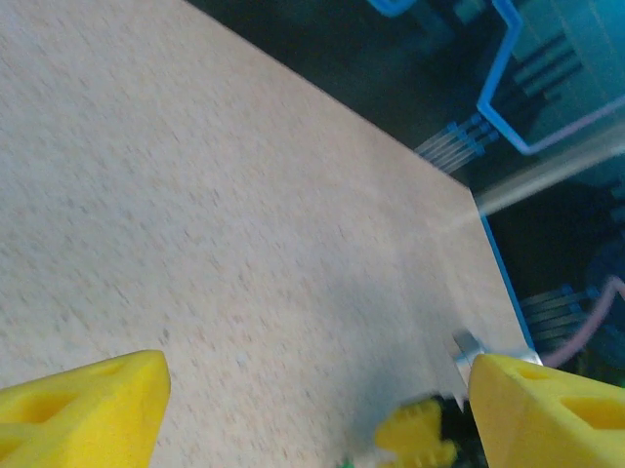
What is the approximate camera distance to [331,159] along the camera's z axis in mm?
528

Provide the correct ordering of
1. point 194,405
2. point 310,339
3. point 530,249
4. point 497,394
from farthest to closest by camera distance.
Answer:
point 530,249 > point 310,339 > point 194,405 > point 497,394

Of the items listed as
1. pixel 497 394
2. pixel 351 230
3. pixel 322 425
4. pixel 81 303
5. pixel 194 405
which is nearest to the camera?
pixel 497 394

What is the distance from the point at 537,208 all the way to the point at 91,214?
2.875 feet

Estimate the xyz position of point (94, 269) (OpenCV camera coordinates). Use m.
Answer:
(-0.148, 0.025, 0.257)

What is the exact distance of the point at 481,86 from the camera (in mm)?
631

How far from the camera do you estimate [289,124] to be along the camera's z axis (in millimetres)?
494

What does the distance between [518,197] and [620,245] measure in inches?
8.62

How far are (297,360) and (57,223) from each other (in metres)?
0.217

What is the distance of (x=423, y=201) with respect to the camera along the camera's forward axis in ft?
2.241

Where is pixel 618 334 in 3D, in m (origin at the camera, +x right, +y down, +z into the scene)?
(0.553, 0.183, 0.679)

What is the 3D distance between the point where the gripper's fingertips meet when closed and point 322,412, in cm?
27.1

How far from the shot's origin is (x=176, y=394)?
25.8cm

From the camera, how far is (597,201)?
759 millimetres

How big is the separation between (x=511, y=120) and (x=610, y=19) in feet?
0.646

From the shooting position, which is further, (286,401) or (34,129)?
(286,401)

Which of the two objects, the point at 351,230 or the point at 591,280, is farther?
the point at 591,280

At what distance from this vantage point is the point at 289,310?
35.9cm

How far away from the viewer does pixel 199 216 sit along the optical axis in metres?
0.335

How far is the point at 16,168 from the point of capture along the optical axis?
0.250 meters

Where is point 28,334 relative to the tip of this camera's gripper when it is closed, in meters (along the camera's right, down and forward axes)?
(-0.165, 0.024, 0.124)

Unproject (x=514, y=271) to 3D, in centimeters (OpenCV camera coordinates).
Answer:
(45.1, 8.5, 84.5)

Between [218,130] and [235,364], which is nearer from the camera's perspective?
[235,364]

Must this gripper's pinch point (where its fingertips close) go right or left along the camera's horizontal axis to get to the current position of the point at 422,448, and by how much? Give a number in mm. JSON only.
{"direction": "right", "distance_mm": 92}

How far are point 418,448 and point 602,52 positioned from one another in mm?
656

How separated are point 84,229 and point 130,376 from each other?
225 mm

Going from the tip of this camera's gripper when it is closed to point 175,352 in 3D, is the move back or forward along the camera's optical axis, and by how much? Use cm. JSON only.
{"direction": "forward", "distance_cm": 17.6}
